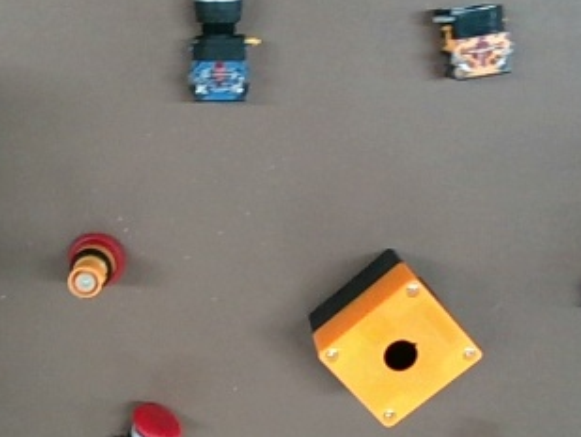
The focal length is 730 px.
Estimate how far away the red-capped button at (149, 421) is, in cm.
51.5
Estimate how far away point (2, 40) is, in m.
0.46
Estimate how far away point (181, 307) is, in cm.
51.6
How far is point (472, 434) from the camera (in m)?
0.54
